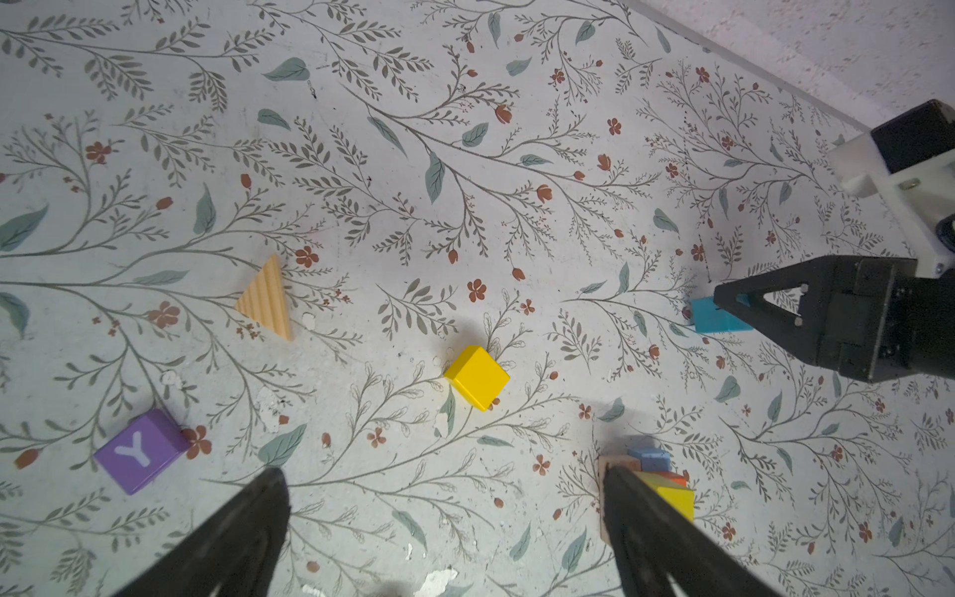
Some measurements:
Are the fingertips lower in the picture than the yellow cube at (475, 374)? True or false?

True.

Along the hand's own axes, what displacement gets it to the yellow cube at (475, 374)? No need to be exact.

19 millimeters to the right; 59 millimeters down; 119 millimeters forward.

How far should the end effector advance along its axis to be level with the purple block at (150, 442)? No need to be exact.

75 millimeters.

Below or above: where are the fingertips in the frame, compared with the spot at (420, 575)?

Above.

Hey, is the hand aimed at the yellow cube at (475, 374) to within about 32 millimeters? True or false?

False.

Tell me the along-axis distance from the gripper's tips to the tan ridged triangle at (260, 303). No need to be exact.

129 millimeters.

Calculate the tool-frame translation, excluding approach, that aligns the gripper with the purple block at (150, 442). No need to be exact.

167 millimeters to the left; 67 millimeters down.

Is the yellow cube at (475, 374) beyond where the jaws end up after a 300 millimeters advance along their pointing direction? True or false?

False.

